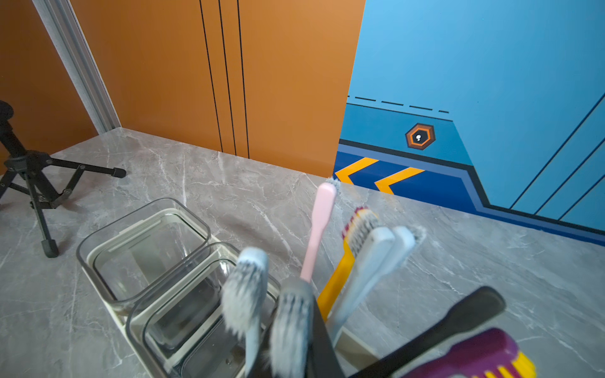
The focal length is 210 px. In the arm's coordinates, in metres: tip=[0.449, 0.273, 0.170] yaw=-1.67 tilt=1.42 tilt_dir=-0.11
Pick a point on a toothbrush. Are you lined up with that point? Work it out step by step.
Toothbrush: pixel (364, 221)
Going straight down, the gripper lands at: (297, 305)
Offset right in the image ≈ 0.027 m
Offset up in the image ≈ 0.017 m
Image right, in the arm's axes = (cos(yaw), sin(yaw)) = (cos(-1.67), sin(-1.67)) = (-0.099, -0.995)
Image up, in the arm's axes = (-sin(yaw), cos(yaw)) = (0.995, -0.099)
Move = offset right · image right + offset up · image up = 0.027 · (-0.099, -0.995) + 0.017 · (0.995, -0.099) = (0.014, -0.029) m
Target = tip + move = (0.449, 0.273) + (0.014, -0.029) = (0.463, 0.244) m
Distance to move = √(0.014² + (-0.029)²) = 0.032 m
Lined up (within 0.02 m)? 0.032 ≥ 0.02, so no
